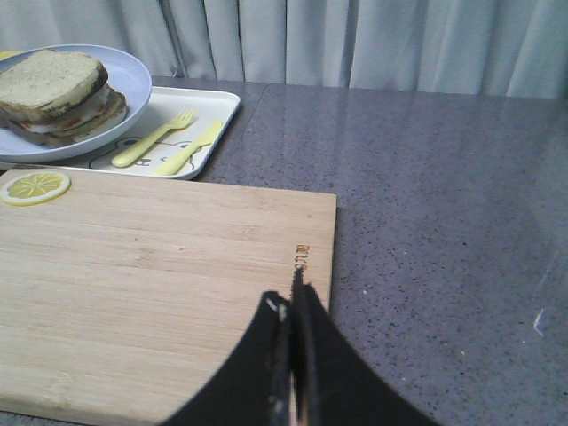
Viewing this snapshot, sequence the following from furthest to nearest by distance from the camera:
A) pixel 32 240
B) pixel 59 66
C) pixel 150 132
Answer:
pixel 150 132
pixel 59 66
pixel 32 240

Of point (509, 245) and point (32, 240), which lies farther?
point (509, 245)

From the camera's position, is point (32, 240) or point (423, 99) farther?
point (423, 99)

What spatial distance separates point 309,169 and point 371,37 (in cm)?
31.4

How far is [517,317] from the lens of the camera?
31.6cm

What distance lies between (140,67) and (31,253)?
31.1 centimetres

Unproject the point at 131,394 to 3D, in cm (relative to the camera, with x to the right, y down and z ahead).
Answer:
(-8.2, 10.5, 24.1)

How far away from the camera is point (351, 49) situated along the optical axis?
0.719 m

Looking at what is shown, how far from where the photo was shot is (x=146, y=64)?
0.779m

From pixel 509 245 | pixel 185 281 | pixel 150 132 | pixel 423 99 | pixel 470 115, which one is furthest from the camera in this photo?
pixel 423 99

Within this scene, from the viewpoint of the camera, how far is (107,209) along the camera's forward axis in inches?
15.37

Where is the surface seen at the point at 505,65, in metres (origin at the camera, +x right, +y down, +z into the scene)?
(0.355, -0.217, 0.697)

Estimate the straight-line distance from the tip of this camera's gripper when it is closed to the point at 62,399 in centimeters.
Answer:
18.7

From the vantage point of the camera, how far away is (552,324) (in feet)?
1.022

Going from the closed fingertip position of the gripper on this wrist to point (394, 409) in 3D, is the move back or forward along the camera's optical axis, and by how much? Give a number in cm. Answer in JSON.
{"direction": "back", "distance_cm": 5.2}

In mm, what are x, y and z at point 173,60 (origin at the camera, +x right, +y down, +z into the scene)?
(-186, -245, 757)

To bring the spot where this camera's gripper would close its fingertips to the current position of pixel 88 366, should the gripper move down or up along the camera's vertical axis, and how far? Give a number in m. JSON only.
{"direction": "down", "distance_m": 0.063}

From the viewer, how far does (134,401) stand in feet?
0.781

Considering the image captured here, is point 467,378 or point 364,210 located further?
point 364,210

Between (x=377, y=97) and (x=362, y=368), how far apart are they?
67.4 cm

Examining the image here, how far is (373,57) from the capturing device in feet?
2.327

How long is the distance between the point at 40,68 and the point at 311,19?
0.396 metres

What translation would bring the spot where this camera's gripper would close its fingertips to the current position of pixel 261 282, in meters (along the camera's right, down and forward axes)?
(-0.017, 0.026, 0.200)

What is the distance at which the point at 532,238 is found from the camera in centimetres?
39.6

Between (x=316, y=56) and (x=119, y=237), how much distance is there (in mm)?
496

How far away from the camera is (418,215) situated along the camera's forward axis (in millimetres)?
423

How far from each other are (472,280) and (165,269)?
0.781 feet
